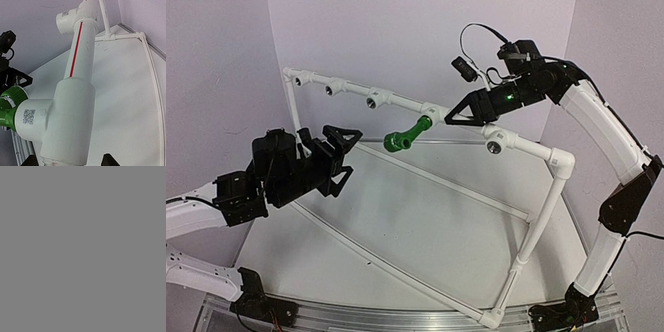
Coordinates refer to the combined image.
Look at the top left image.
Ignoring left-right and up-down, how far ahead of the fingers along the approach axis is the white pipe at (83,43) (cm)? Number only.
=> 7.4
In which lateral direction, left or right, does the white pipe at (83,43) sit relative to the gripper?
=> right
